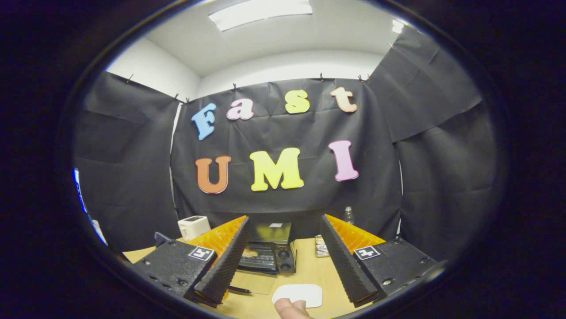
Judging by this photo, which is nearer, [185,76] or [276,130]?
[276,130]

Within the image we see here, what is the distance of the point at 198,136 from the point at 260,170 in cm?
71.9

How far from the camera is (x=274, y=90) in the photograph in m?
1.147

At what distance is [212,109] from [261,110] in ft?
1.675

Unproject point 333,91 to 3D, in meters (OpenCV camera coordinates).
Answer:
(0.440, -0.714, 1.063)

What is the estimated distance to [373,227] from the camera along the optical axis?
723mm

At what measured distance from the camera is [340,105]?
1009 millimetres

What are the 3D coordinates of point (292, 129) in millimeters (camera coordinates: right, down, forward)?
(68, -274, 1028)

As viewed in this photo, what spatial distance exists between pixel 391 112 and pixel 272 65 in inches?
75.49

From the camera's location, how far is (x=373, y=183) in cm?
80.7

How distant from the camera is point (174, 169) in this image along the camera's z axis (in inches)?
40.59

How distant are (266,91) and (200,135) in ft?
2.470

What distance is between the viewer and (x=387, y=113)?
0.815m

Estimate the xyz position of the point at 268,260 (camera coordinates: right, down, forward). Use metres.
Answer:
(-0.060, 0.443, 0.429)

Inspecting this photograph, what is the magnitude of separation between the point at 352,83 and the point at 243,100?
41.81 inches

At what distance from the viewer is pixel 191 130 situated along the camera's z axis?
1144 mm

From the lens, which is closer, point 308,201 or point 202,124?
point 308,201

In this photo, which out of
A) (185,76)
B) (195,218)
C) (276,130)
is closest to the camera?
(195,218)

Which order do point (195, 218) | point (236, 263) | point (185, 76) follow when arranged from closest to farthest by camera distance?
1. point (236, 263)
2. point (195, 218)
3. point (185, 76)

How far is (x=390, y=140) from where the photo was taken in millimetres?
822

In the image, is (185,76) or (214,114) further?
(185,76)

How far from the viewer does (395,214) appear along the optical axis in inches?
27.41

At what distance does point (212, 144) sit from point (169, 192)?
65.5 centimetres
